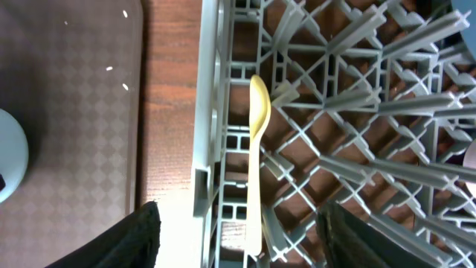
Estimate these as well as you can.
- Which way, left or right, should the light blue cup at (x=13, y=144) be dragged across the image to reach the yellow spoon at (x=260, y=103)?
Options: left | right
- right
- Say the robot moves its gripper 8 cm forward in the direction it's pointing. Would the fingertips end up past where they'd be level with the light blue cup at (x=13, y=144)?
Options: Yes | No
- No
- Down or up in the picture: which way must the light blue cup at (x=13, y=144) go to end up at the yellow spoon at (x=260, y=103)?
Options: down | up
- up
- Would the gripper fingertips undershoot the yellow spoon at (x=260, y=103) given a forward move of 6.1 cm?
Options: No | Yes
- Yes
